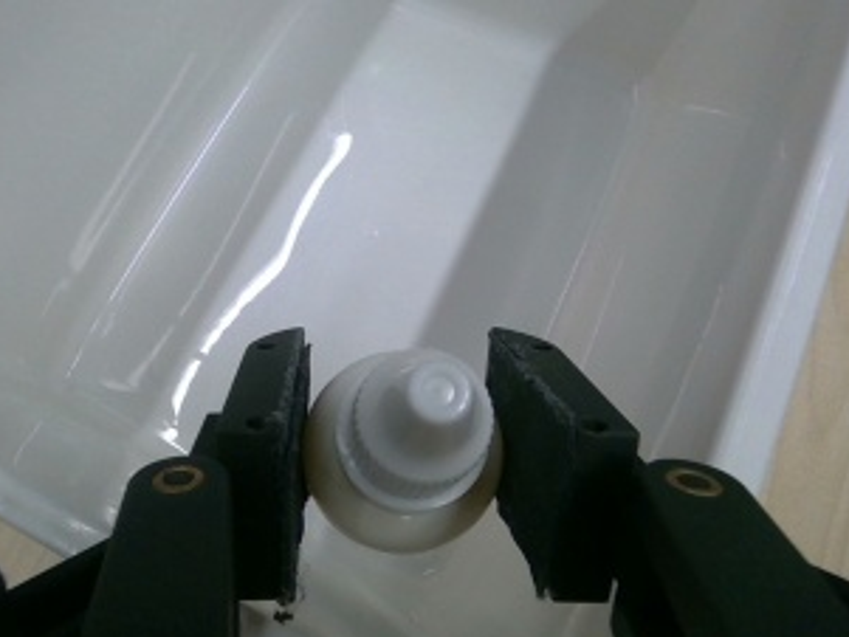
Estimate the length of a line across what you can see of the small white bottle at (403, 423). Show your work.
Real span ≈ 3.0 cm
Endpoints: (403, 350), (403, 551)
Span in the image = 551 - 350 = 201 px
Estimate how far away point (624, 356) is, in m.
0.218
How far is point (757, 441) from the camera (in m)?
0.071
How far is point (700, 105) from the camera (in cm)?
24.5
